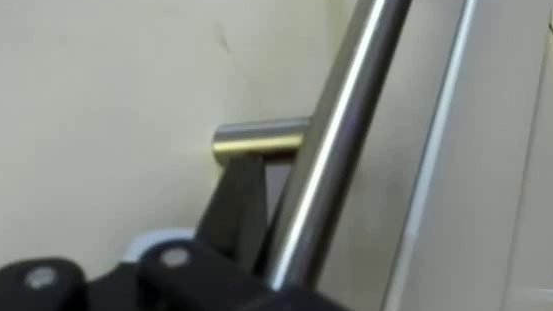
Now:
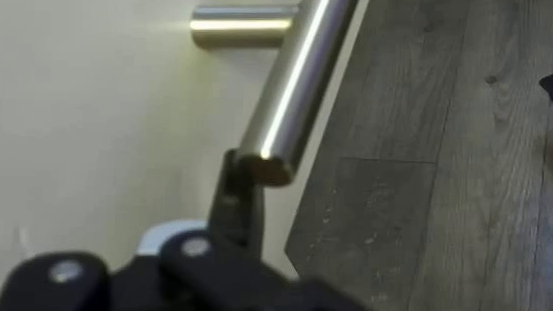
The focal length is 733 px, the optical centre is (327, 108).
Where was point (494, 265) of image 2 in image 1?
out of view
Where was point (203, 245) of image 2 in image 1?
on the gripper
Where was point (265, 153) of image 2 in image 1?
moved
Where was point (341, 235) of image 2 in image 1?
out of view
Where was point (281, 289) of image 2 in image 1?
on the gripper
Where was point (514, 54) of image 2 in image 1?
out of view
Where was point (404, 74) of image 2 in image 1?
out of view
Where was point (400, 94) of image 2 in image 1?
out of view
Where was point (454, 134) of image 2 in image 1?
out of view
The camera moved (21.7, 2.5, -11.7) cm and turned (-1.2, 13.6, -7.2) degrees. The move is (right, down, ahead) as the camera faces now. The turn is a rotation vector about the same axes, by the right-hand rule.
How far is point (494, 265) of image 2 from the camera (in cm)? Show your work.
Same point in image 1: out of view, so can't triangulate
Estimated depth ≈ 96.3 cm
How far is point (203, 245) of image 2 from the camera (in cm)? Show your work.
Same point in image 1: it moves with the camera, so can't triangulate
Estimated depth ≈ 11.4 cm
